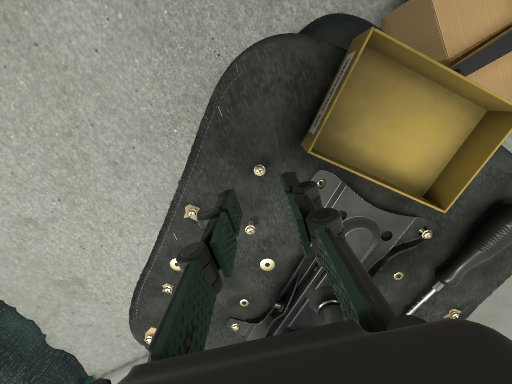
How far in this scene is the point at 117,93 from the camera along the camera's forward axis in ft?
2.615

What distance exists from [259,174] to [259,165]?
0.010m

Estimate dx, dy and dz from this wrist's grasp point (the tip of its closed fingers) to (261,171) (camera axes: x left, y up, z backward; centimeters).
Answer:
(-0.3, 3.3, -9.5)

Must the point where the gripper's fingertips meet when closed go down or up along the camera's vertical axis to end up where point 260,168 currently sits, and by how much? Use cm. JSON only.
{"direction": "up", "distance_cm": 3.7}

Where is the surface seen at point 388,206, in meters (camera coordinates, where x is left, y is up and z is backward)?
(-0.170, -0.019, -0.304)

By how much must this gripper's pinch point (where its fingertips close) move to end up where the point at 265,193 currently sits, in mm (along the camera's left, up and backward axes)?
(-9, 9, -129)

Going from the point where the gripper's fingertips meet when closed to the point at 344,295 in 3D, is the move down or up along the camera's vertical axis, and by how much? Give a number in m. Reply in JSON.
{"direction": "down", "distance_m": 0.021}

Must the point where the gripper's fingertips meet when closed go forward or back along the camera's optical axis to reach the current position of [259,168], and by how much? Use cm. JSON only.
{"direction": "forward", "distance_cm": 9.4}

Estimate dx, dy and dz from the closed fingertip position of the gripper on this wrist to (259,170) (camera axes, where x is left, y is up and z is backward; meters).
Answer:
(-0.001, 0.035, -0.098)

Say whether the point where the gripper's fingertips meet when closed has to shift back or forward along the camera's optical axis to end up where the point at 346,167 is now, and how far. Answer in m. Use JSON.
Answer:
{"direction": "forward", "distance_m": 0.072}

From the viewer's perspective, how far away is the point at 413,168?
282 millimetres

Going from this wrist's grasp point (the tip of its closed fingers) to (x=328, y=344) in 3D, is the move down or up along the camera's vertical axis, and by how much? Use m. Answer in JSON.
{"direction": "down", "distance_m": 0.017}

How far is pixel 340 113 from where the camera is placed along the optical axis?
0.854ft

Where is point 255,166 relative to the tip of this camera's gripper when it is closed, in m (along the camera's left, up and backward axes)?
(0.004, 0.039, -0.097)

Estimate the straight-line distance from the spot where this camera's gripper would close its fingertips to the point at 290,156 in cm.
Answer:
12.9

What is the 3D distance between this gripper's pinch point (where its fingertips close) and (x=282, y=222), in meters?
0.150

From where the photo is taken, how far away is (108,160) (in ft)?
2.895

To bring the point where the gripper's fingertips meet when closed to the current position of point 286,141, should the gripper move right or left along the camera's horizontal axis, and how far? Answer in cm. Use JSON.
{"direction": "right", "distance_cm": 3.2}
